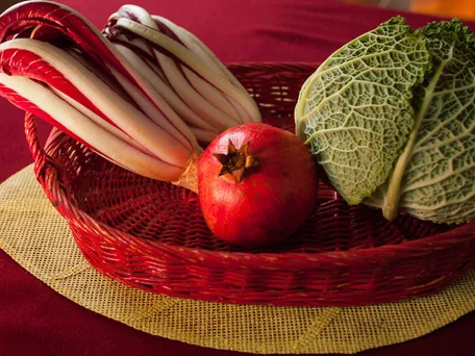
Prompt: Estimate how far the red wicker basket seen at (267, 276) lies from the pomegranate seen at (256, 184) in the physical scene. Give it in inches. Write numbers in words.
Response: three inches

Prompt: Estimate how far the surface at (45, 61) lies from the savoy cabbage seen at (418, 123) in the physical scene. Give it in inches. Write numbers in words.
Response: twelve inches

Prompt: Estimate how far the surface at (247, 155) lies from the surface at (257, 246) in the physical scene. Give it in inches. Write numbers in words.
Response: three inches

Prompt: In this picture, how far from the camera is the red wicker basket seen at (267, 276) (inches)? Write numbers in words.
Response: twenty-six inches

